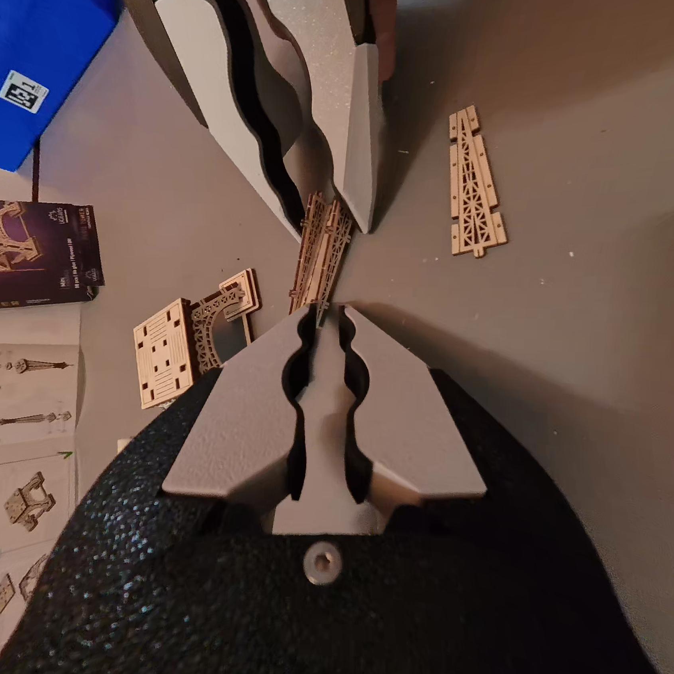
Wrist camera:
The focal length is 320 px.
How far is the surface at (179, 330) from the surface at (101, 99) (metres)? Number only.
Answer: 0.31
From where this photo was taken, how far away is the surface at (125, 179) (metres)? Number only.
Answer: 0.27
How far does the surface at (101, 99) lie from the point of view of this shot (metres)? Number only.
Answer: 0.31
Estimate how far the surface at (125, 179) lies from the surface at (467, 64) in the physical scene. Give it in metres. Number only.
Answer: 0.27
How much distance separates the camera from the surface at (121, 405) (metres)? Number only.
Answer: 0.24
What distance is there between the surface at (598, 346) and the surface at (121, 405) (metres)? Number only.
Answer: 0.29
